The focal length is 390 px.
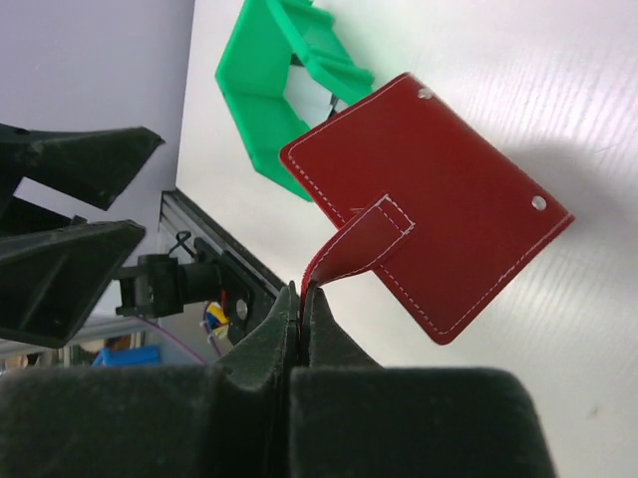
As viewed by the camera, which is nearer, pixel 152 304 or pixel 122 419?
pixel 122 419

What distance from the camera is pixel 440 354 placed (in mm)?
326

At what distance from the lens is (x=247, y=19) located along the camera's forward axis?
14.96 inches

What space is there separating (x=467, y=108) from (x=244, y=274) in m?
0.374

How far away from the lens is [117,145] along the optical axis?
0.238m

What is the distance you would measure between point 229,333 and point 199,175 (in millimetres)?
270

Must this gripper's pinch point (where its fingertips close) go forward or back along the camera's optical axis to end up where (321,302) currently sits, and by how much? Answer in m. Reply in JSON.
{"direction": "back", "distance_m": 0.027}

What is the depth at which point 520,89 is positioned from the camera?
26.3 cm

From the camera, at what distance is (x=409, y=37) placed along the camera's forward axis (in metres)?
0.329

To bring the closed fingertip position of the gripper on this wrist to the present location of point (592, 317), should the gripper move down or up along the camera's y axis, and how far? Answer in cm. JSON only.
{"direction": "down", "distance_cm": 2.8}

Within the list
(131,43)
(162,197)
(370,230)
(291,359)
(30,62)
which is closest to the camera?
(291,359)

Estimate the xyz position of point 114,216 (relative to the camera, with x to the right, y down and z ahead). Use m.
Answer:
(-0.413, -0.049, 0.774)

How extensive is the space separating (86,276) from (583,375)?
297 mm

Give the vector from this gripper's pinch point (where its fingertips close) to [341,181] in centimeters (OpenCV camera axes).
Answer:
(1.5, -4.6, 2.2)

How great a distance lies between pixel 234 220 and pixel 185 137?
0.754 ft

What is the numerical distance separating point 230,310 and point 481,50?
0.474 metres

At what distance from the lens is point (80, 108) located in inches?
25.85

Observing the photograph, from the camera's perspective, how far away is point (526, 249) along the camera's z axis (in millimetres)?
161

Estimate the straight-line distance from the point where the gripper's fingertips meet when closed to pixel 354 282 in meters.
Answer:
0.253

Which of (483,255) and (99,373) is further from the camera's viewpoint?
(483,255)

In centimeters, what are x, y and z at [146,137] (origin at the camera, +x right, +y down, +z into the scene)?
(-10.7, -6.3, 23.7)

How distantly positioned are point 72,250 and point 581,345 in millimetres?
296

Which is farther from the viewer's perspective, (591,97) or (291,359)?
(591,97)

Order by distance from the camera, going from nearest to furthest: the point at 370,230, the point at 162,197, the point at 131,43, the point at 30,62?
the point at 370,230 → the point at 30,62 → the point at 131,43 → the point at 162,197

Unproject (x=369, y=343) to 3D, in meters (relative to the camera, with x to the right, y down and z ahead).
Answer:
(0.047, 0.101, 0.389)

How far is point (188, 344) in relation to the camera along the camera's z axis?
0.746 meters

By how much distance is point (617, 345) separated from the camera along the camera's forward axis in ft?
0.756
